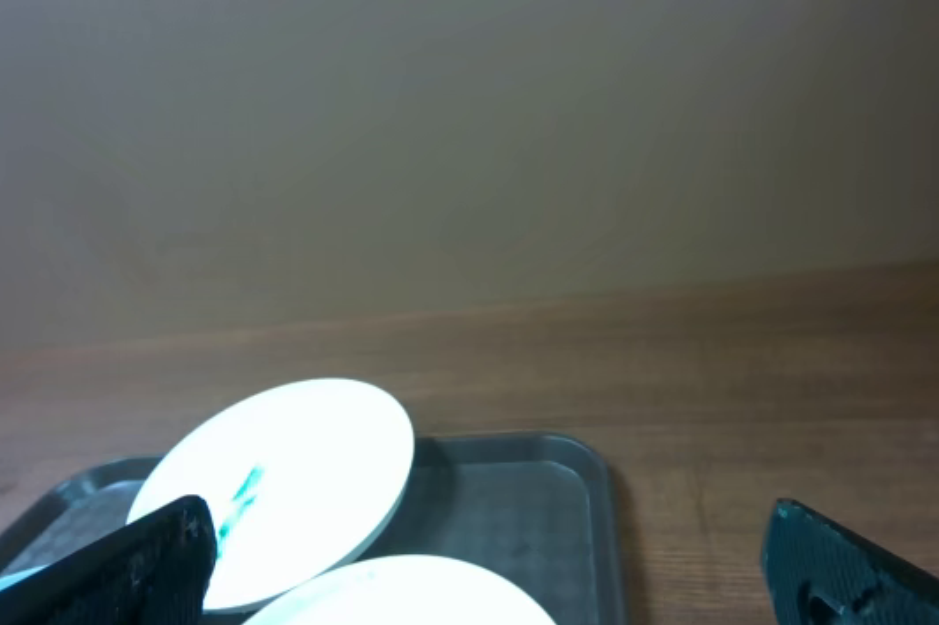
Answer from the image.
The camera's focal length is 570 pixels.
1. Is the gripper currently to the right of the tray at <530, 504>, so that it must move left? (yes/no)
No
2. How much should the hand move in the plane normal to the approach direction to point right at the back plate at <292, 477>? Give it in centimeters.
You'd move 13.7 centimeters left and 19.2 centimeters down.
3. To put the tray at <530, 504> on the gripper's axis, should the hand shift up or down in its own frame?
Go down.
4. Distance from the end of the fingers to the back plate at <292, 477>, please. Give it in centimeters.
It measures 33.4 centimeters.
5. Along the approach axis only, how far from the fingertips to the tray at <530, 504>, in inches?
7.9 inches forward.
